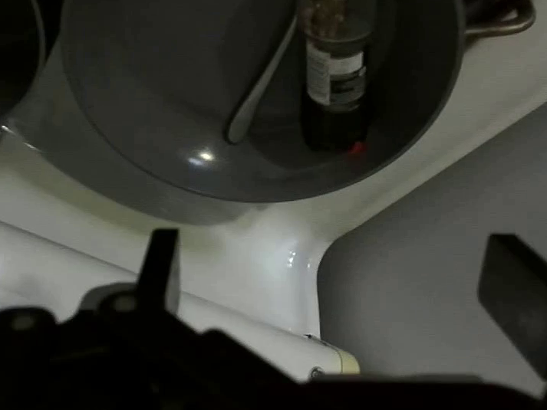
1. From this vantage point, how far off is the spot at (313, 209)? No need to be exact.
The camera is separated from the spot at (313, 209) by 50 cm.
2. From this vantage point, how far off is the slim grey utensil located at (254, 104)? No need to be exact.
The camera is separated from the slim grey utensil located at (254, 104) by 36 cm.
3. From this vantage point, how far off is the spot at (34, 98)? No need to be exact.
The camera is separated from the spot at (34, 98) by 38 cm.
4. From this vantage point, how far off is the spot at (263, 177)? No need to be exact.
The camera is separated from the spot at (263, 177) by 38 cm.
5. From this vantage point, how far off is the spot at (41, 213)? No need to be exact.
The camera is separated from the spot at (41, 213) by 40 cm.
